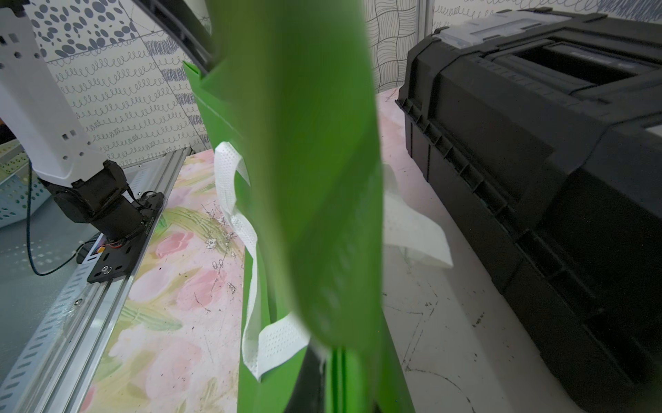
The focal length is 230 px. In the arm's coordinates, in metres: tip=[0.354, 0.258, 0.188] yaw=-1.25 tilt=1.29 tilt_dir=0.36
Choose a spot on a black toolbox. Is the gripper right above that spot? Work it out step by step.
Black toolbox: pixel (529, 99)
Going straight down, the gripper lands at: (356, 408)
Offset right in the picture: about 0.157 m
Offset up in the picture: about 0.146 m
Picture right, in the arm's axes = (cos(yaw), sin(yaw)) = (cos(-1.25), sin(-1.25)) = (0.315, -0.949)
Picture up, in the arm's axes = (-sin(yaw), cos(yaw)) = (0.949, 0.315)
Move = offset right * picture right + offset up * picture up = 0.157 * (0.315, -0.949) + 0.146 * (0.949, 0.315) = (0.188, -0.103) m
New position = tip + move = (0.354, 0.258) + (0.188, -0.103) = (0.542, 0.155) m
Length of the move = sqrt(0.188^2 + (-0.103)^2) = 0.214 m
Lined up (within 0.02 m)? 0.214 >= 0.02, so no
